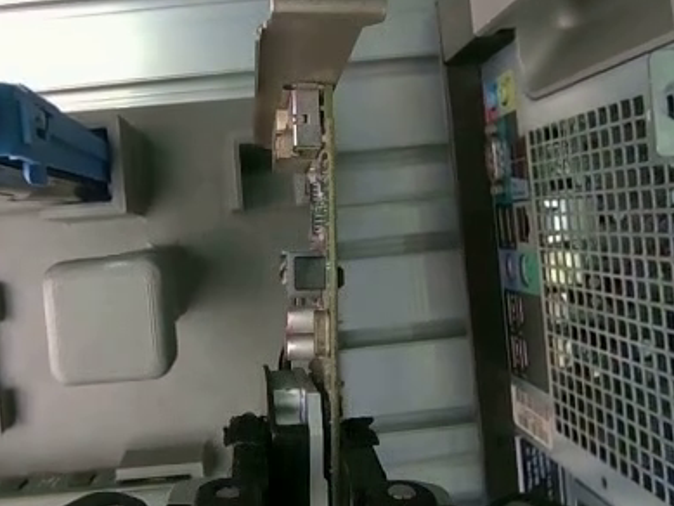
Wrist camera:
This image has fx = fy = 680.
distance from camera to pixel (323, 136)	152 millimetres.
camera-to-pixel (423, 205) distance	312 millimetres.
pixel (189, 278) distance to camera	296 millimetres.
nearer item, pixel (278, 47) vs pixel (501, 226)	Pixel (278, 47).
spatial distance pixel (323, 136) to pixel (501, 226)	157 millimetres.
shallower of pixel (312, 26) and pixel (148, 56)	Pixel (312, 26).
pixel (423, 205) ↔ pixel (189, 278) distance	109 millimetres.
